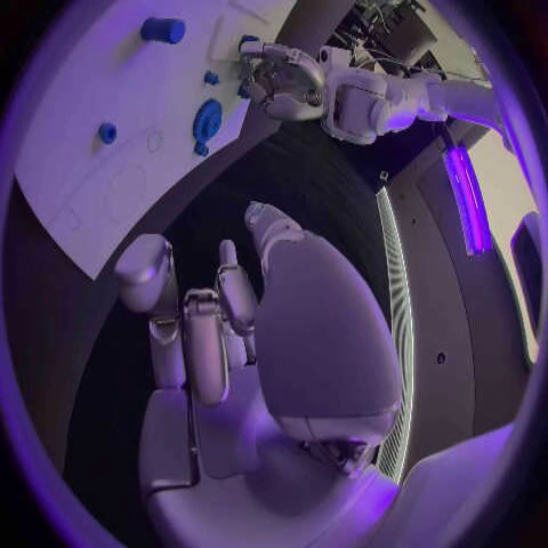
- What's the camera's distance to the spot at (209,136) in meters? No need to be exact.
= 0.2
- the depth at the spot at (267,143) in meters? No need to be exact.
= 1.1
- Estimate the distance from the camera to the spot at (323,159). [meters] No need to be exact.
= 1.5
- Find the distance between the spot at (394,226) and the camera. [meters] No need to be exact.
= 1.6
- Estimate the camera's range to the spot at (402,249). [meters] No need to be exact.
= 1.4
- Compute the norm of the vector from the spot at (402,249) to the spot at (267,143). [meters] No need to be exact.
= 1.7
